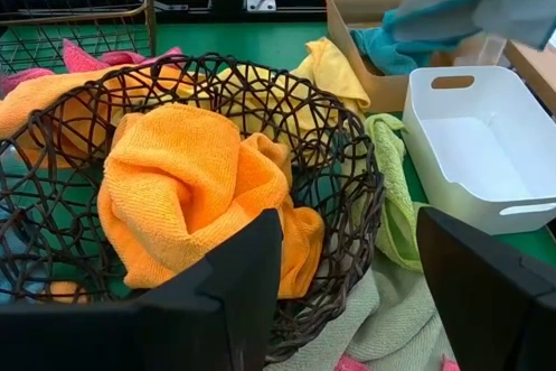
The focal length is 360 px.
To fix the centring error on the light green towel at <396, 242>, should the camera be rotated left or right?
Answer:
right
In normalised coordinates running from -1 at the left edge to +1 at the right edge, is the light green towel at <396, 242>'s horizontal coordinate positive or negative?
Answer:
positive
